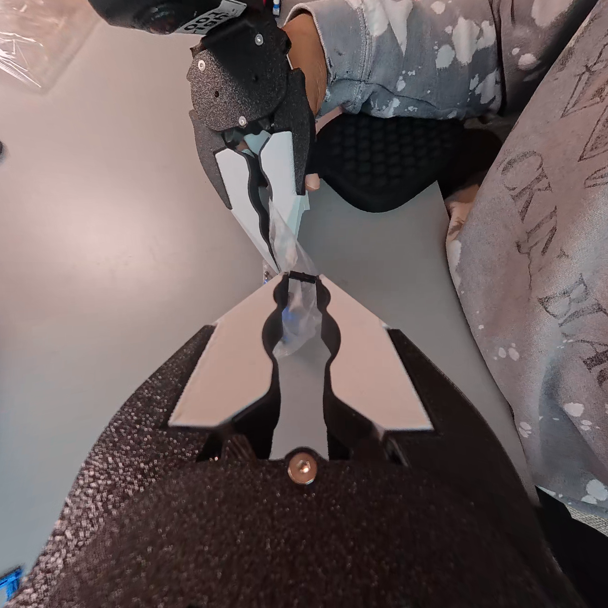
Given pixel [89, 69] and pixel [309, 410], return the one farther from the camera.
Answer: Pixel [89, 69]
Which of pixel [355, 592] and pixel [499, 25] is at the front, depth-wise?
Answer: Pixel [355, 592]
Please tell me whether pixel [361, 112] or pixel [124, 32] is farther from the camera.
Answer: Pixel [124, 32]
